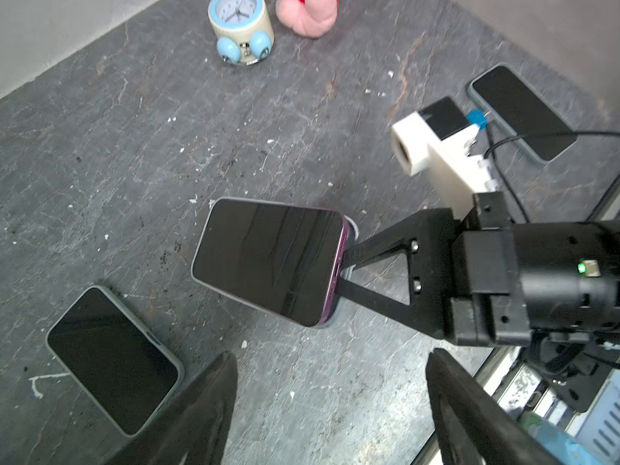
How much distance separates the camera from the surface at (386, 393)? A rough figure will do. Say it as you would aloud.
twenty-eight centimetres
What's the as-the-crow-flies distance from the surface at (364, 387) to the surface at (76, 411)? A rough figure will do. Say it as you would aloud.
thirty centimetres
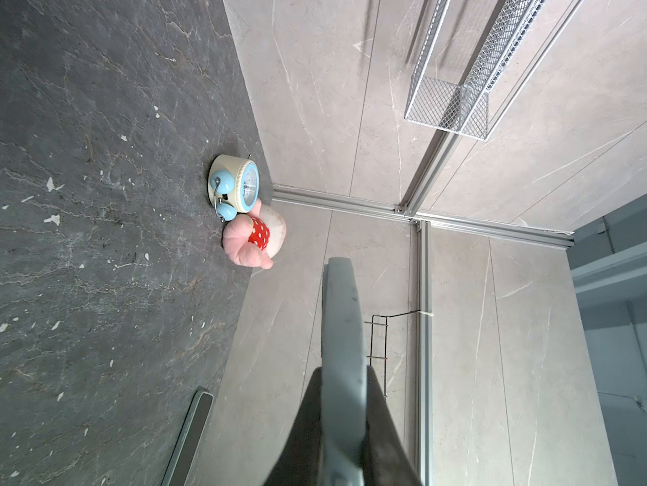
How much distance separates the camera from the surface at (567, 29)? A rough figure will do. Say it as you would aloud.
thirty-five centimetres
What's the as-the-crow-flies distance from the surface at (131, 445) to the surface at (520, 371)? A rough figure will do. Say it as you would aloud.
eighty-two centimetres
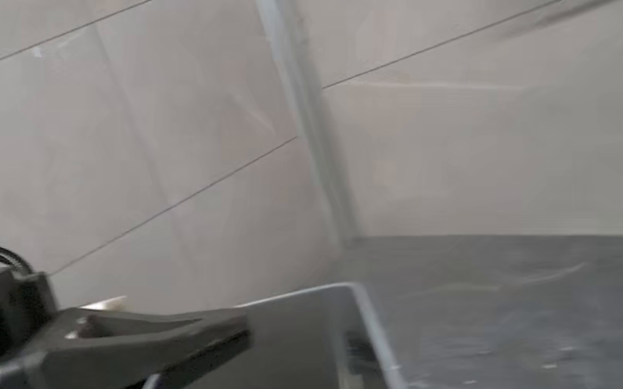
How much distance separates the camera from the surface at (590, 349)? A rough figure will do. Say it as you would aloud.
forty-six centimetres
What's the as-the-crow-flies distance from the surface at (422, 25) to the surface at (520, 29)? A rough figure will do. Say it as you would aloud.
twelve centimetres
